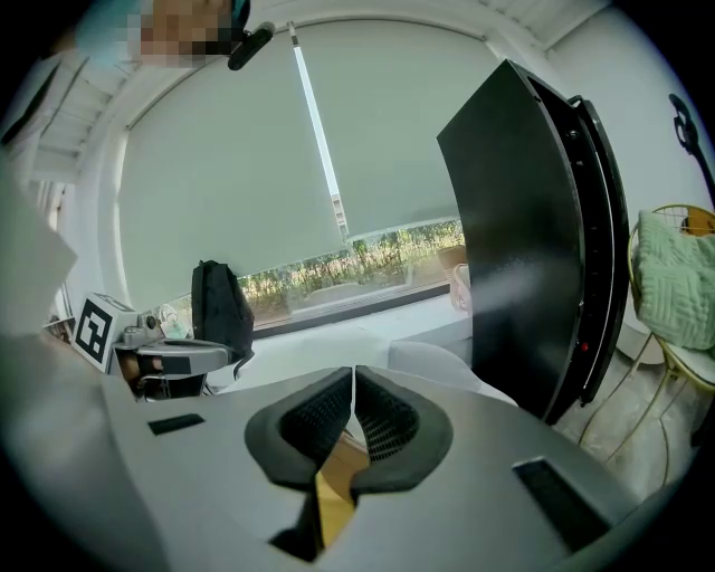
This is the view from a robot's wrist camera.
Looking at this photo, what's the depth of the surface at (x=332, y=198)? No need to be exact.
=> Approximately 28 in.
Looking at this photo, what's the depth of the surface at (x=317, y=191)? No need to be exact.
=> Approximately 27 in.
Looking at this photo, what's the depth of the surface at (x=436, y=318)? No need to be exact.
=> Approximately 25 in.
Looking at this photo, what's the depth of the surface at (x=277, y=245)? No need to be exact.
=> Approximately 29 in.
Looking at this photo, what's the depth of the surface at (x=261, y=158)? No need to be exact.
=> Approximately 25 in.
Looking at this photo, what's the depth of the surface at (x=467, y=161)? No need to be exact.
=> Approximately 14 in.
